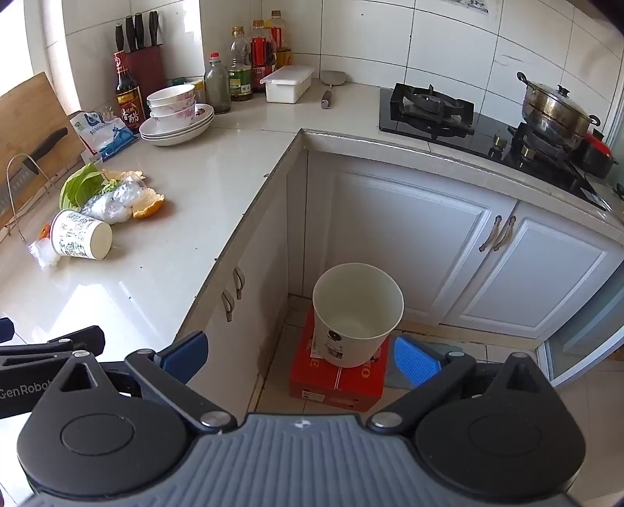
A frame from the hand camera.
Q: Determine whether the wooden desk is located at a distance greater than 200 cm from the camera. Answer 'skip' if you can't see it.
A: skip
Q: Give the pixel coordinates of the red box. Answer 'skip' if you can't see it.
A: (335, 380)
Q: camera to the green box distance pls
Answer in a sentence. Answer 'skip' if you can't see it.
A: skip
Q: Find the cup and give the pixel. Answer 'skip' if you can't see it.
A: (80, 240)
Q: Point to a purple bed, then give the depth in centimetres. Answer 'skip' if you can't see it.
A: skip
